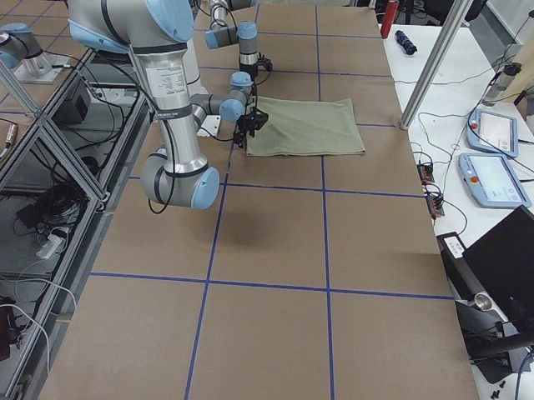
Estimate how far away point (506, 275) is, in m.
0.874
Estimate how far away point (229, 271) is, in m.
1.039
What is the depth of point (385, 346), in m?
0.908
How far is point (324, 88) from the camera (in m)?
1.622
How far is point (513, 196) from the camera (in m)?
1.319
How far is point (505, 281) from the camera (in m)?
0.880
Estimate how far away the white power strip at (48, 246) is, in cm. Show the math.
Endpoints: (38, 257), (57, 236)
True size ≈ 16.8 cm
Apparent size = √((57 - 38)² + (257 - 236)²) = 28 px
Focal length ≈ 310 px
Depth = focal length × true size / apparent size = 310 × 16.8 / 28 = 186.0 cm
